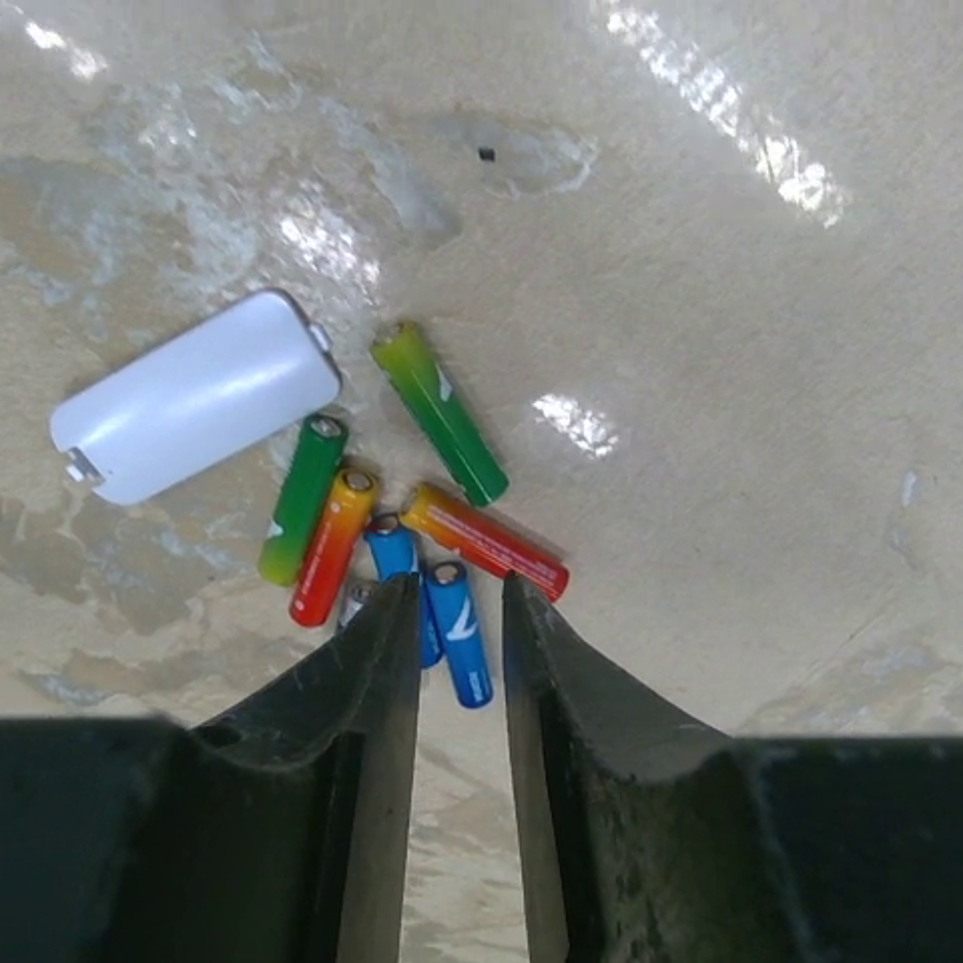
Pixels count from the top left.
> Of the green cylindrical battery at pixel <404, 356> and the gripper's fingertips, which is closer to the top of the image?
The green cylindrical battery at pixel <404, 356>
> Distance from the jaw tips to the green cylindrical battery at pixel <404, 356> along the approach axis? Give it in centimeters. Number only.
3.9
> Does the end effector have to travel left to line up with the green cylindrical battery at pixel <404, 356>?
Yes
